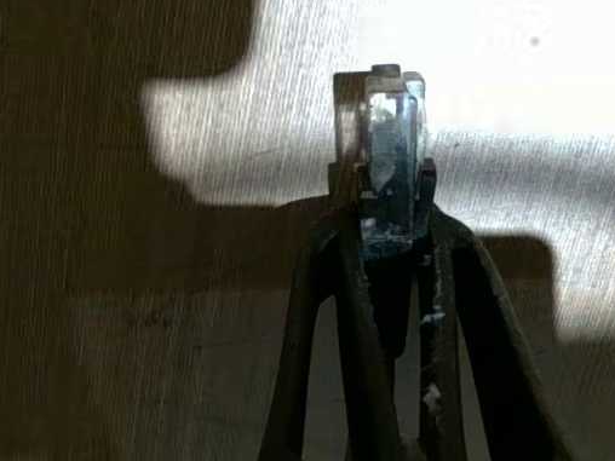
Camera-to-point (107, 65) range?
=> 0.117 metres.
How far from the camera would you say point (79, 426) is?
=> 0.134 metres.
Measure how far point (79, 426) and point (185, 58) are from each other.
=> 0.065 metres.
